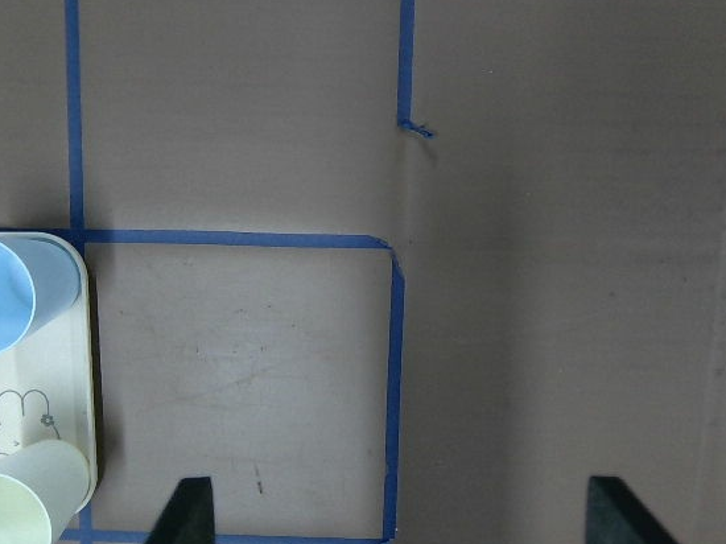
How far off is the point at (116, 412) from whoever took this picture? 47.4 centimetres
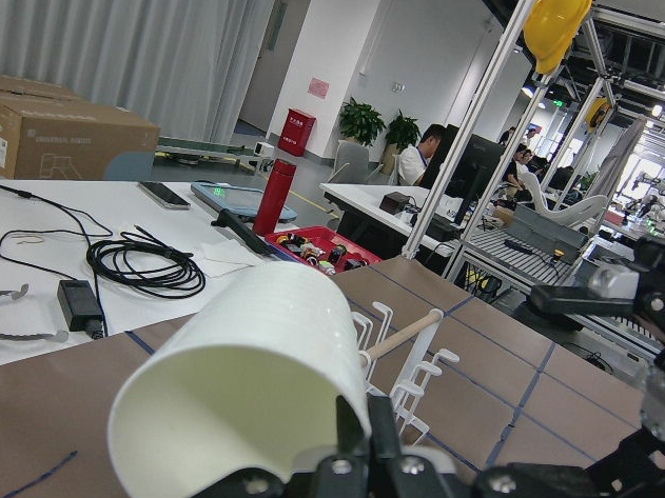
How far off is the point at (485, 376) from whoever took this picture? 95.3 centimetres
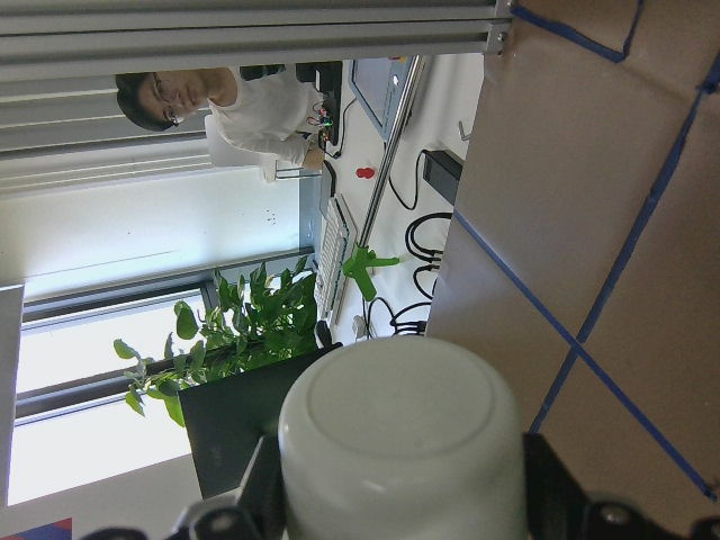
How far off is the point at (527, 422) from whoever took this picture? 61.0 centimetres
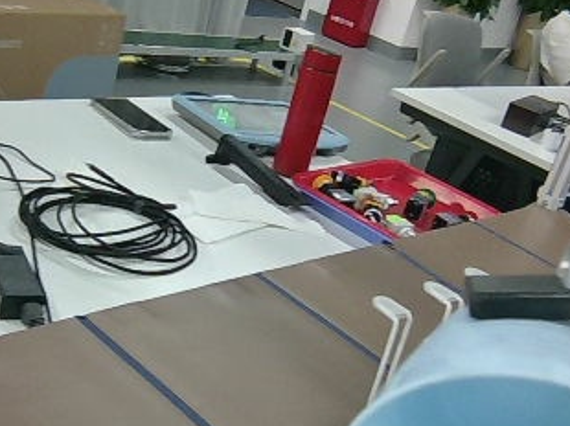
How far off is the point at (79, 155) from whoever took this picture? 129.0 centimetres
